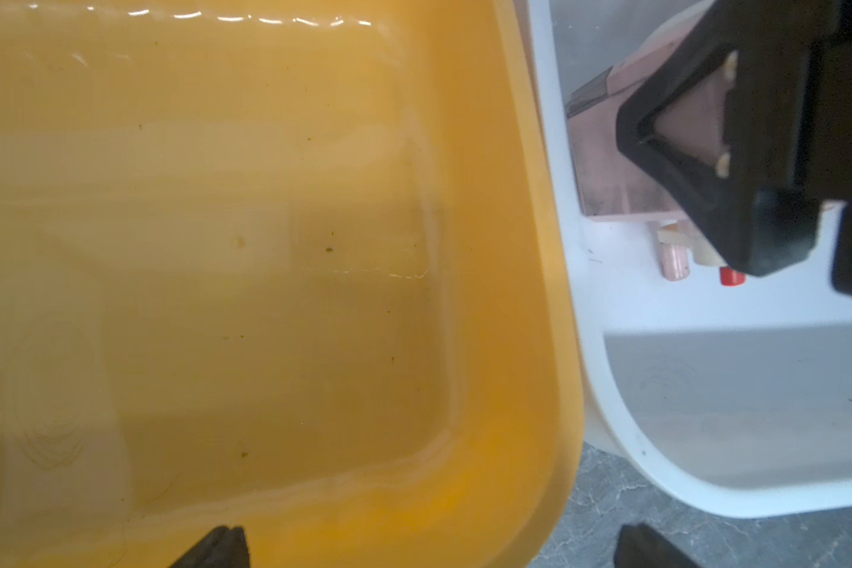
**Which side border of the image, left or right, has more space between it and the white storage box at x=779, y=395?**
left

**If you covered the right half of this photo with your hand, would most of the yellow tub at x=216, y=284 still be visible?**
yes

